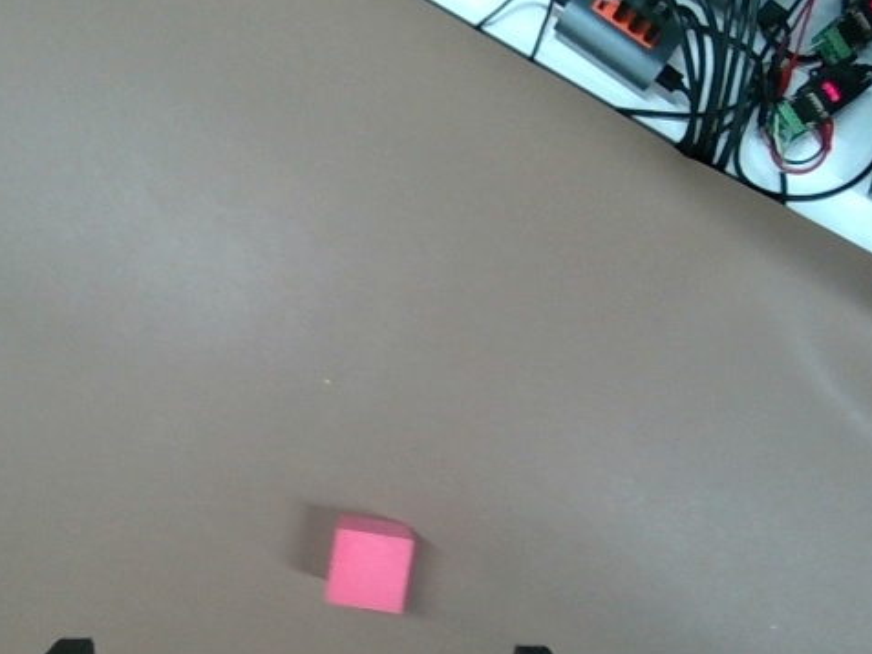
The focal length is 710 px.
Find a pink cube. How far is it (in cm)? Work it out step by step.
Pixel: (373, 547)
Edge pixels: (330, 557), (410, 569)
Size in the image = sqrt((410 - 330)^2 + (569 - 557)^2) = 81 px
Physical size ≈ 6.2 cm
Distance from the camera = focal length * physical size / size in the image = 710 * 6.2 / 81 = 54.3 cm
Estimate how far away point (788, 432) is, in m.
0.593
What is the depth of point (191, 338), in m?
0.607
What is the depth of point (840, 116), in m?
0.587
